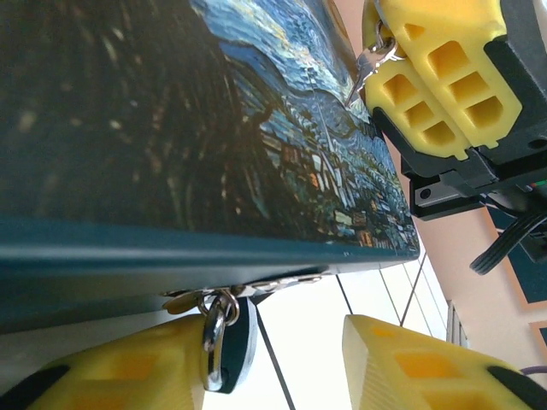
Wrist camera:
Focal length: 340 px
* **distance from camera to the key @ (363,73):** 4.6 inches.
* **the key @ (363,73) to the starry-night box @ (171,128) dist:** 3.9 inches.
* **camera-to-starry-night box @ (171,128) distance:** 1.5 inches.
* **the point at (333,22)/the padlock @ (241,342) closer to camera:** The padlock @ (241,342).
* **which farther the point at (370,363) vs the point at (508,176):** The point at (508,176).
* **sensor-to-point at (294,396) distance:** 6.0 inches.
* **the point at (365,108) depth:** 5.1 inches.
